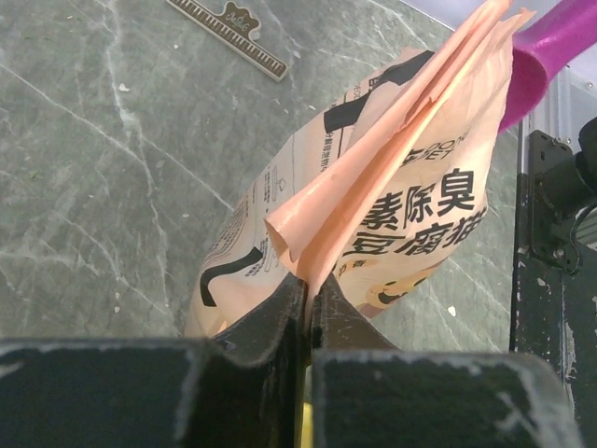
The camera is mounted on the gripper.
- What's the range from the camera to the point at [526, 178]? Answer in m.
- 0.500 metres.
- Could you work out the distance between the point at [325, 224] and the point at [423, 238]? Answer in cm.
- 5.0 centimetres.
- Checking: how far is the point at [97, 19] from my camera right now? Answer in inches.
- 16.3 inches.
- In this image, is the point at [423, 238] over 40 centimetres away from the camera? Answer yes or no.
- No.
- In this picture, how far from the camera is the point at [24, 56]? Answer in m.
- 0.378 metres.
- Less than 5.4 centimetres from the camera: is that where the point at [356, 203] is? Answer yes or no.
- No.
